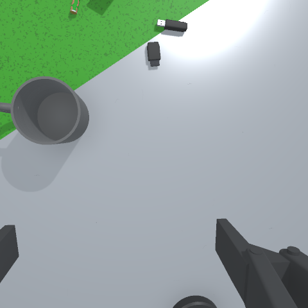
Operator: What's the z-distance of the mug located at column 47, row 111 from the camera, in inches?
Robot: roughly 15.6 in
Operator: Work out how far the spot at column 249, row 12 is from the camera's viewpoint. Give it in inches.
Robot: roughly 17.1 in
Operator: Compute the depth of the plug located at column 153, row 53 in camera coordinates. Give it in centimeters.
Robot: roughly 40.6 cm
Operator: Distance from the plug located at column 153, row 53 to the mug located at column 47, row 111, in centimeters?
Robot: roughly 18.4 cm
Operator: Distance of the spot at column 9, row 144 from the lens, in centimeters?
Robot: roughly 39.5 cm
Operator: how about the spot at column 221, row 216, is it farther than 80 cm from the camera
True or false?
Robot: false
